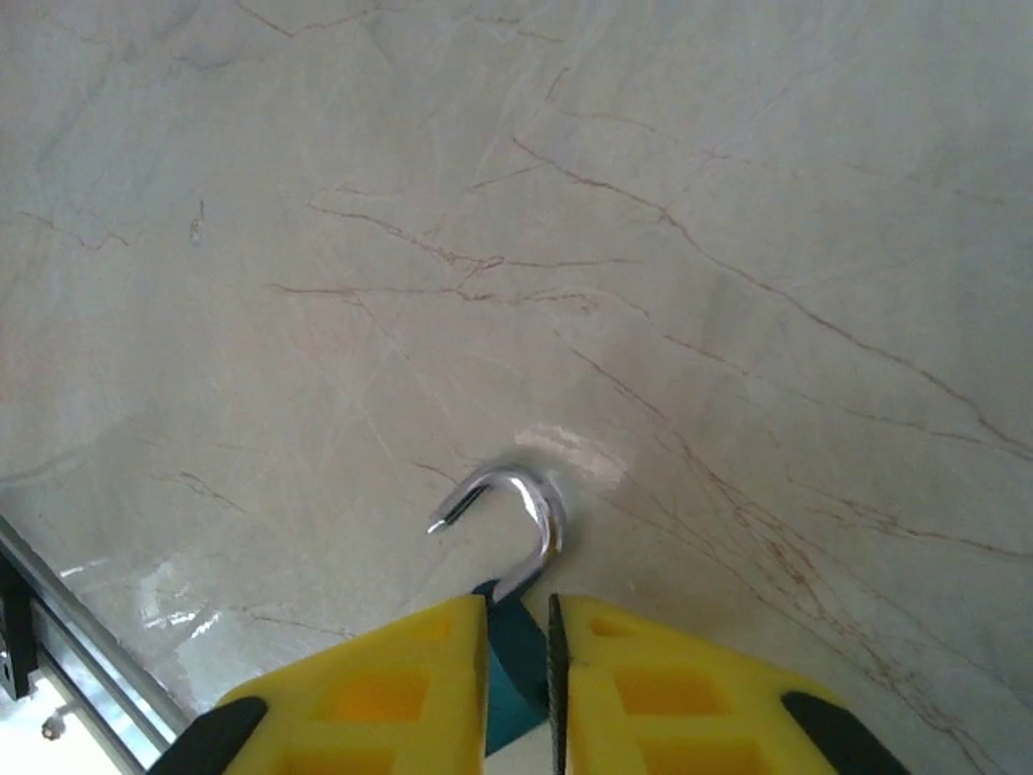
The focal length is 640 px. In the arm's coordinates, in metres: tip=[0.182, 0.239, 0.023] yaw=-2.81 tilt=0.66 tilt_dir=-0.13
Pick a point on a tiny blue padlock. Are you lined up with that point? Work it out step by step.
Tiny blue padlock: at (515, 675)
Going straight down, the gripper lands at: (574, 585)
Offset right in the image ≈ -0.006 m
Offset up in the image ≈ -0.014 m
Image right, in the arm's axes = (cos(yaw), sin(yaw)) = (cos(-2.81), sin(-2.81)) = (-0.946, -0.326)
Image up, in the arm's axes = (-sin(yaw), cos(yaw)) = (0.326, -0.946)
Move = offset right × image right + offset up × image up = -0.006 × (-0.946, -0.326) + (-0.014) × (0.326, -0.946) = (0.001, 0.015) m
New position = tip + move = (0.182, 0.239) + (0.001, 0.015) = (0.183, 0.254) m
Distance to move = √(0.001² + 0.015²) = 0.015 m
Lined up (within 0.02 m)? 0.015 < 0.02, so yes
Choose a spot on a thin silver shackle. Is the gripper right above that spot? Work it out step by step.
Thin silver shackle: at (546, 514)
Going straight down, the gripper lands at: (574, 585)
Offset right in the image ≈ -0.006 m
Offset up in the image ≈ 0.011 m
Image right, in the arm's axes = (cos(yaw), sin(yaw)) = (cos(-2.81), sin(-2.81)) = (-0.946, -0.326)
Image up, in the arm's axes = (-sin(yaw), cos(yaw)) = (0.326, -0.946)
Move = offset right × image right + offset up × image up = -0.006 × (-0.946, -0.326) + 0.011 × (0.326, -0.946) = (0.009, -0.008) m
New position = tip + move = (0.182, 0.239) + (0.009, -0.008) = (0.191, 0.231) m
Distance to move = √(0.009² + (-0.008)²) = 0.012 m
Lined up (within 0.02 m)? 0.012 < 0.02, so yes
